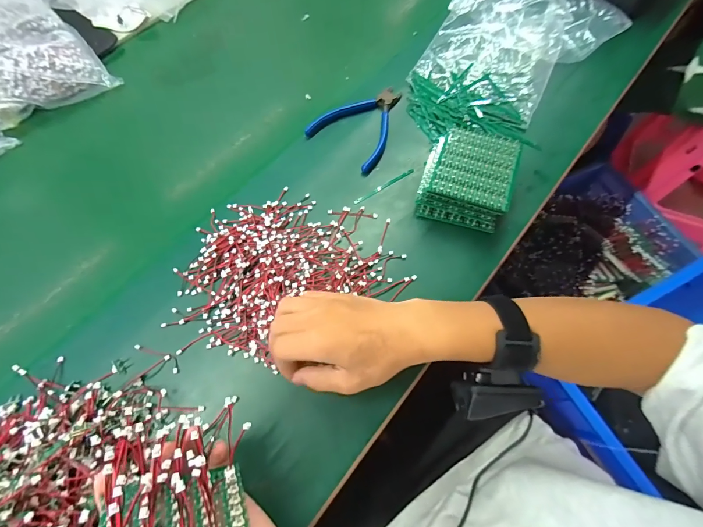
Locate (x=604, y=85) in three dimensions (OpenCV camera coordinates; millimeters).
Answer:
(365, -256, 487)

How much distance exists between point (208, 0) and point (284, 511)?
30.62 inches

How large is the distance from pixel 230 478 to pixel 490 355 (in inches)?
8.60

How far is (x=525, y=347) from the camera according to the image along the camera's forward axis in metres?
0.261

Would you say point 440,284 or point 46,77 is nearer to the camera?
point 440,284

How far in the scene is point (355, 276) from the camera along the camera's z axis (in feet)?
1.191

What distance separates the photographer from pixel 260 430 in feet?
1.015

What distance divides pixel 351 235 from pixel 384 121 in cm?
17.4

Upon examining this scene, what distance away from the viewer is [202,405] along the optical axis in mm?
317

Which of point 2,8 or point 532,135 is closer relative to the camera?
point 532,135

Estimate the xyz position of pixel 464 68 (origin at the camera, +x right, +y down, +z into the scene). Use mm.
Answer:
(161, -278, 482)

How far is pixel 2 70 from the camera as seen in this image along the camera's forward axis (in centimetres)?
47.7

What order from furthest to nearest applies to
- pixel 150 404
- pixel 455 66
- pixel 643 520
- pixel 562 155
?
1. pixel 455 66
2. pixel 562 155
3. pixel 150 404
4. pixel 643 520

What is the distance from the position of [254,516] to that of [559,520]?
27.3 cm

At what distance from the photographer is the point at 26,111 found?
0.497 metres

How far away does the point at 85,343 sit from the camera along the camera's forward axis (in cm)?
34.9

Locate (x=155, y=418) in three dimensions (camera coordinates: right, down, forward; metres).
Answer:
(-0.179, 0.141, 0.309)

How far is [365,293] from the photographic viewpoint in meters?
0.358

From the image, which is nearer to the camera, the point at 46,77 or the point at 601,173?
the point at 46,77

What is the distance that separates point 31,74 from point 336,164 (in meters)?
0.471

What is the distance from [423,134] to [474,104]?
0.078 metres

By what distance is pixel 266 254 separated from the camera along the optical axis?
369 mm

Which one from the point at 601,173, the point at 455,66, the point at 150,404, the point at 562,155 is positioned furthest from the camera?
the point at 601,173
